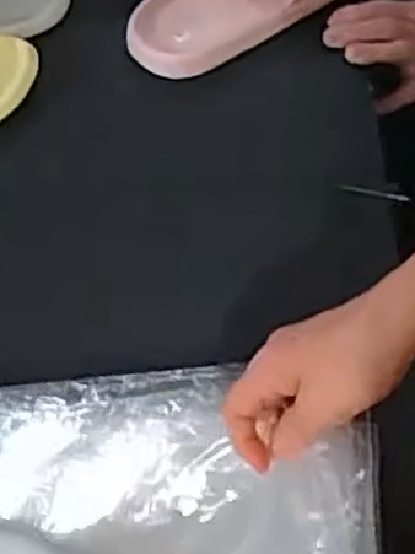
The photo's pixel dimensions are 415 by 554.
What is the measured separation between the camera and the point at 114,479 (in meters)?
0.496

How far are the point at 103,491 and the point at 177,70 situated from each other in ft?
1.097

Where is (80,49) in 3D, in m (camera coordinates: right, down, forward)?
(-0.102, -0.183, 0.690)

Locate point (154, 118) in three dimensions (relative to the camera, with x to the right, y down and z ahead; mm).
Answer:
(-41, -121, 664)

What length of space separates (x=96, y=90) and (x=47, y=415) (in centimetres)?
27.6

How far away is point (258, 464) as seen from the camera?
0.482m

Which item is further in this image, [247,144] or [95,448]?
[247,144]

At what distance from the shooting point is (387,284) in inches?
17.34

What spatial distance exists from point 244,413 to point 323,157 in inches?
10.65

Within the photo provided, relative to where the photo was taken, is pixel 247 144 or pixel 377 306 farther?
pixel 247 144

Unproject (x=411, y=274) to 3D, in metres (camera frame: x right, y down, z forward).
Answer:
(0.099, -0.002, 0.434)

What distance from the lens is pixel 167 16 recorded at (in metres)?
0.674

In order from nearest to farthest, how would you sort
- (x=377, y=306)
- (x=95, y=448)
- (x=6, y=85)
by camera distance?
(x=377, y=306) → (x=95, y=448) → (x=6, y=85)

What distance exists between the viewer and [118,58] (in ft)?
2.251

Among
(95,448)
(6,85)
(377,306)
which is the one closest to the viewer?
(377,306)

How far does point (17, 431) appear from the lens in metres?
0.507

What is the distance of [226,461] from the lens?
49.8 cm

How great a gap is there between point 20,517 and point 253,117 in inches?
13.42

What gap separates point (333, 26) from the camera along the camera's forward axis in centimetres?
69.8

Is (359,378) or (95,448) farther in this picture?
(95,448)

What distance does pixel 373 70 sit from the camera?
701 millimetres

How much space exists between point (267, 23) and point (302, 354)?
34.0 centimetres

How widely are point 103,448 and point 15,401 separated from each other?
2.29 inches
